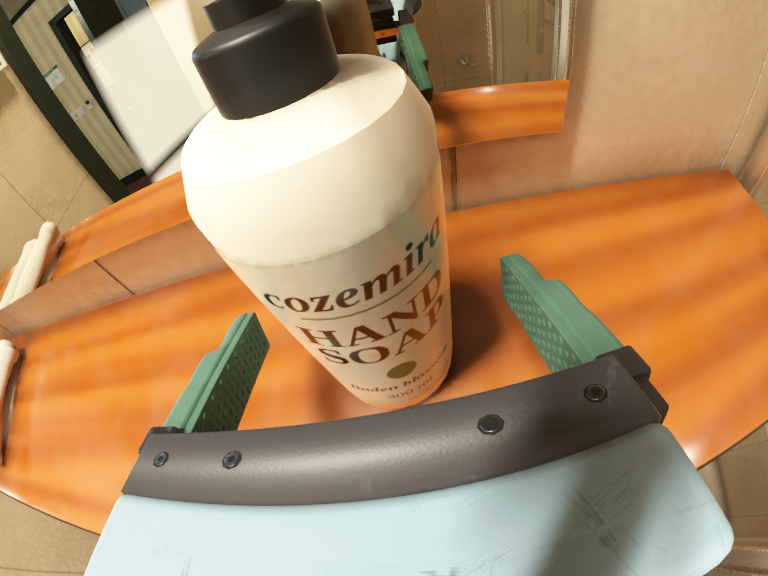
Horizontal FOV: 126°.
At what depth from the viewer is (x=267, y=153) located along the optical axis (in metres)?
0.057

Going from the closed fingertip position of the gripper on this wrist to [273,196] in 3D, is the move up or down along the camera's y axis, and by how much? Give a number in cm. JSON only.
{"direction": "up", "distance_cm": 2.3}

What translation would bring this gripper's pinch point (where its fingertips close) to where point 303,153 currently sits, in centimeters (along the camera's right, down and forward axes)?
(-1.1, -3.0, -9.7)

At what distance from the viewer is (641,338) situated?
0.567 ft

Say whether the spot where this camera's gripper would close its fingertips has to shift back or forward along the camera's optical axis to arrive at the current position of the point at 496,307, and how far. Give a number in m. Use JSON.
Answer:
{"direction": "forward", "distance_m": 0.052}

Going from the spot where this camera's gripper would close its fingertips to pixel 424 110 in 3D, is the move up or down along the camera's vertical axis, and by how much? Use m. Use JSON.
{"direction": "up", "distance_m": 0.046}

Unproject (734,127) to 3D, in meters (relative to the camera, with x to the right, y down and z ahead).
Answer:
(0.325, -0.149, 0.181)

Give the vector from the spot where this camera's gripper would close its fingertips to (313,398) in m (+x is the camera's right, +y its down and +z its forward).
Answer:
(-0.039, 0.058, 0.043)

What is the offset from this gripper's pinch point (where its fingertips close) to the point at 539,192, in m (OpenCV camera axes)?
(0.122, -0.081, 0.092)

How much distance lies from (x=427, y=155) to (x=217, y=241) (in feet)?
0.158

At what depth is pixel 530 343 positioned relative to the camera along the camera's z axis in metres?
0.188

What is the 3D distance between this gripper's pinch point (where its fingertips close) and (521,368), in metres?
0.093

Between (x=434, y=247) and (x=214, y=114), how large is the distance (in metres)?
0.065

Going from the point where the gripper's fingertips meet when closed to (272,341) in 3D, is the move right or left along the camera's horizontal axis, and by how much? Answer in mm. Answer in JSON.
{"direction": "left", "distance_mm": 71}

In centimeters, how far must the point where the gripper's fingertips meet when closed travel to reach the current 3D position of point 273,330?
10.5

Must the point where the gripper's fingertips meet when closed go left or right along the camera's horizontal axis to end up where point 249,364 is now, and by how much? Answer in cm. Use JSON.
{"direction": "left", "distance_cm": 5.3}

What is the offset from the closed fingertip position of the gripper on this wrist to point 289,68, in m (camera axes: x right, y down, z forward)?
(-0.014, -0.047, -0.099)

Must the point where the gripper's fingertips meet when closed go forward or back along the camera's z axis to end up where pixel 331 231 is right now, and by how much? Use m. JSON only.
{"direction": "back", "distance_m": 0.089}

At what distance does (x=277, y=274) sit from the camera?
7.2 centimetres

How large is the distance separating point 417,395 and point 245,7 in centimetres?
16.4
